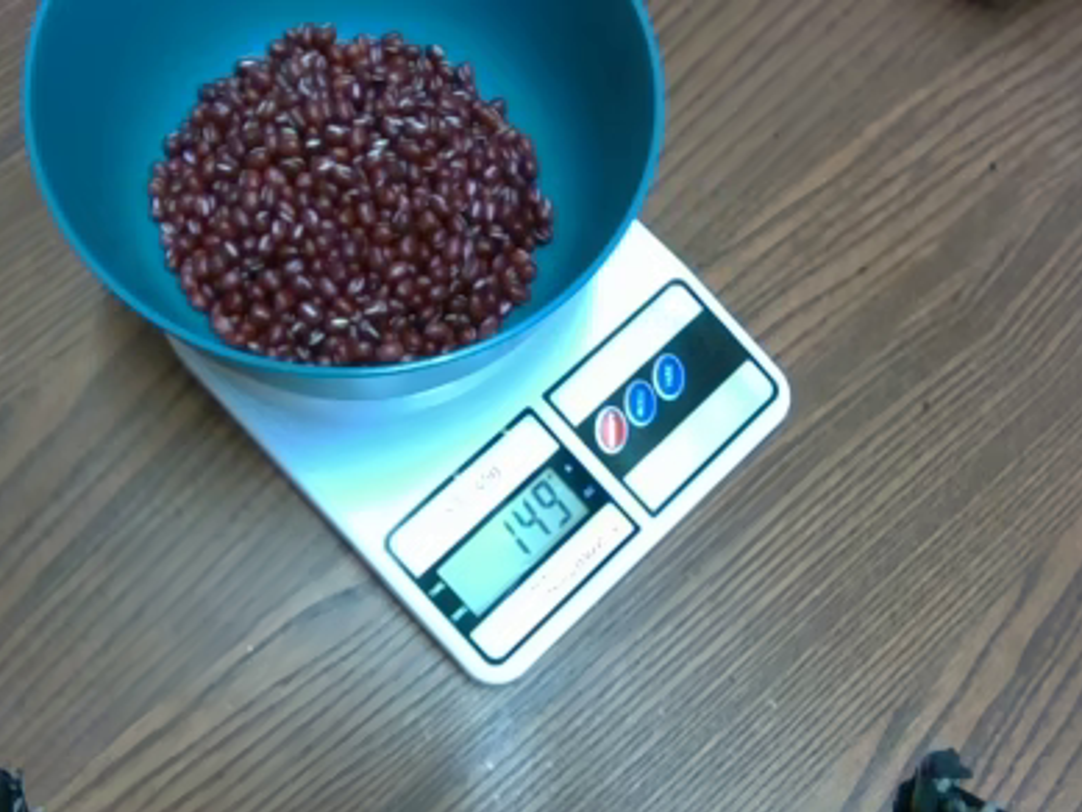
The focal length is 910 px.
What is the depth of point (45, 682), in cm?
29.0
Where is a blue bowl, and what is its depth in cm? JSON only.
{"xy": [120, 59], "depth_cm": 26.3}
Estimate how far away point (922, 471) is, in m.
0.329
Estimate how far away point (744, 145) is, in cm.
35.8
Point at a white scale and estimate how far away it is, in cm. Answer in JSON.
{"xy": [504, 485], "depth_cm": 29.7}
